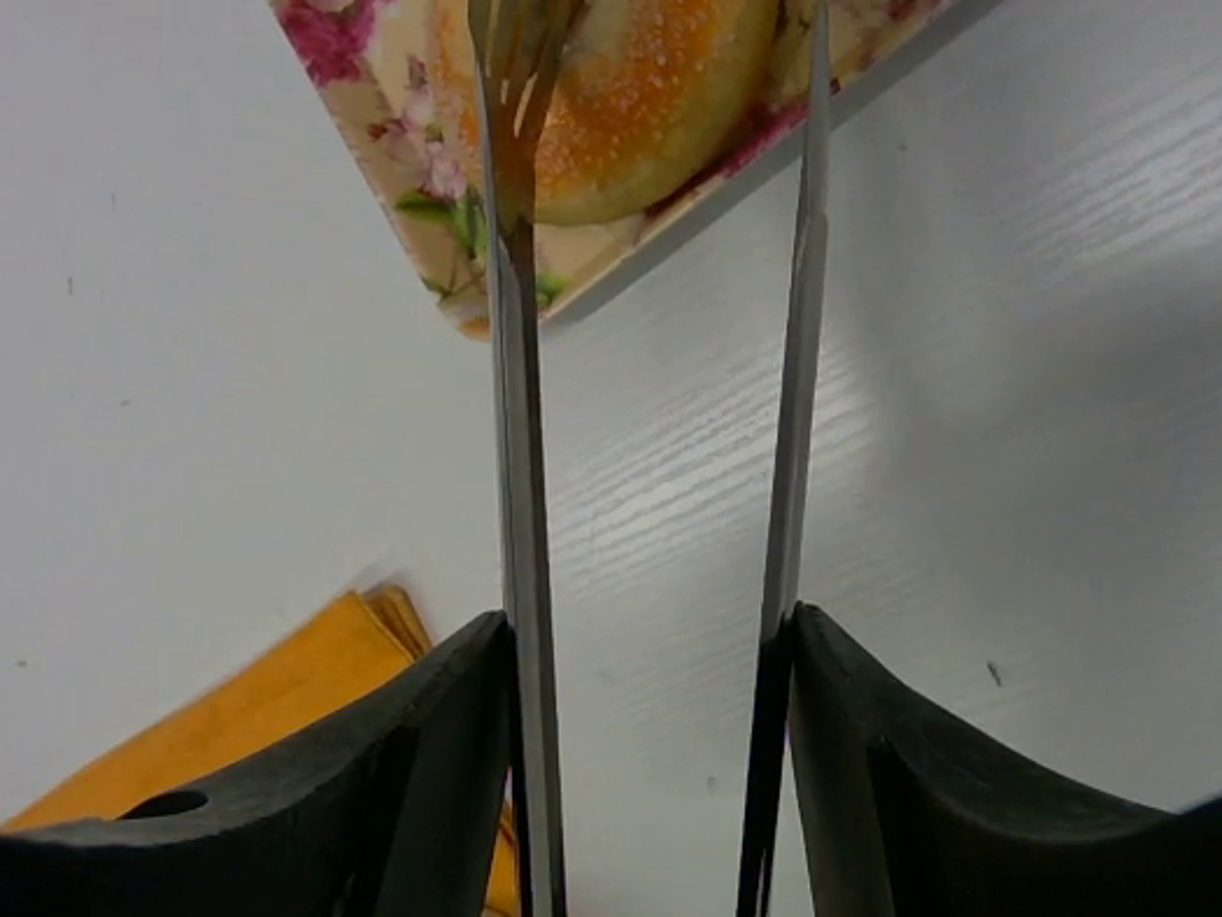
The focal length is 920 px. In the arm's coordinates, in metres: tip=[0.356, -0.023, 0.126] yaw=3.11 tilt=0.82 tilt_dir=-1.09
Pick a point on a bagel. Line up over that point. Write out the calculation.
Bagel: at (676, 17)
Going straight down, the gripper lands at: (847, 519)
Gap right in the picture ≈ -0.025 m
Gap up in the picture ≈ 0.111 m
Picture right, in the arm's axes = (cos(yaw), sin(yaw)) = (cos(3.11), sin(3.11)) = (-1.000, 0.032)
Picture up, in the arm's axes = (-sin(yaw), cos(yaw)) = (-0.032, -1.000)
Move = gap right × picture right + gap up × picture up = -0.025 × (-1.000, 0.032) + 0.111 × (-0.032, -1.000) = (0.021, -0.112) m
Target = tip + move = (0.356, -0.023) + (0.021, -0.112) = (0.377, -0.135) m
Distance to move = √(0.021² + (-0.112)²) = 0.114 m
Lined up before the move (within 0.02 m)? 0.114 ≥ 0.02, so no
